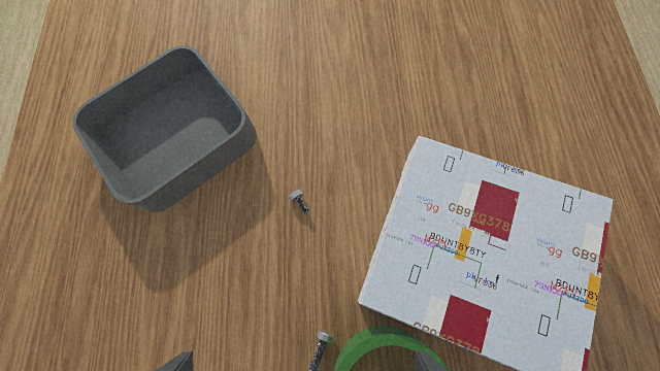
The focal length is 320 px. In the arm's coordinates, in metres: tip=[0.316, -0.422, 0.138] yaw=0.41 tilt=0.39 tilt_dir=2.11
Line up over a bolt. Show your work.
Bolt: at (320, 348)
Where the gripper would land: (322, 325)
Offset right in the image ~ -0.001 m
Offset up in the image ~ -0.017 m
Image right, in the arm's axes = (cos(yaw), sin(yaw)) = (cos(0.41), sin(0.41)) = (0.917, 0.399)
Image up, in the arm's axes = (-sin(yaw), cos(yaw)) = (-0.399, 0.917)
Move = offset right * image right + offset up * image up = -0.001 * (0.917, 0.399) + (-0.017) * (-0.399, 0.917) = (0.006, -0.016) m
Goal = tip + move = (0.316, -0.422) + (0.006, -0.016) = (0.322, -0.438) m
Distance to move = sqrt(0.006**2 + (-0.016)**2) = 0.017 m
Lined up before moving (within 0.02 m)? 0.017 < 0.02, so yes
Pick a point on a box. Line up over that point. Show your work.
Box: at (491, 259)
Where the gripper would land: (322, 325)
Offset right in the image ~ 0.134 m
Offset up in the image ~ 0.055 m
Image right, in the arm's axes = (cos(yaw), sin(yaw)) = (cos(0.41), sin(0.41)) = (0.917, 0.399)
Image up, in the arm's axes = (-sin(yaw), cos(yaw)) = (-0.399, 0.917)
Move = offset right * image right + offset up * image up = 0.134 * (0.917, 0.399) + 0.055 * (-0.399, 0.917) = (0.101, 0.104) m
Goal = tip + move = (0.316, -0.422) + (0.101, 0.104) = (0.417, -0.318) m
Distance to move = sqrt(0.101**2 + 0.104**2) = 0.145 m
Lined up before moving (within 0.02 m)? 0.145 >= 0.02, so no
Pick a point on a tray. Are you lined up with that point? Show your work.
Tray: at (164, 130)
Where the gripper would land: (322, 325)
Offset right in the image ~ -0.176 m
Offset up in the image ~ 0.197 m
Image right, in the arm's axes = (cos(yaw), sin(yaw)) = (cos(0.41), sin(0.41)) = (0.917, 0.399)
Image up, in the arm's axes = (-sin(yaw), cos(yaw)) = (-0.399, 0.917)
Move = offset right * image right + offset up * image up = -0.176 * (0.917, 0.399) + 0.197 * (-0.399, 0.917) = (-0.240, 0.110) m
Goal = tip + move = (0.316, -0.422) + (-0.240, 0.110) = (0.076, -0.312) m
Distance to move = sqrt((-0.240)**2 + 0.110**2) = 0.264 m
Lined up (within 0.02 m)? 0.264 >= 0.02, so no
